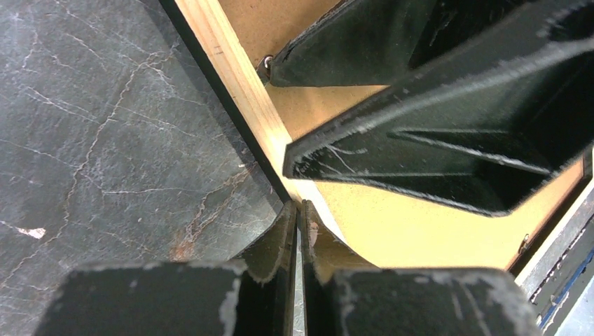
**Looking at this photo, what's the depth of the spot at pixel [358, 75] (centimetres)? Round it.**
14

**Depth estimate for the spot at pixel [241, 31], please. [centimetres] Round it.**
13

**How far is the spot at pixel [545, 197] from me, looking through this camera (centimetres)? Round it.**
31

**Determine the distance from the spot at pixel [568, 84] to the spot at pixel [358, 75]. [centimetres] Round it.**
8

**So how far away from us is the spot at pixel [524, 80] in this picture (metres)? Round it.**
0.08

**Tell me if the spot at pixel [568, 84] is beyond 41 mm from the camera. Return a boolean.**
true

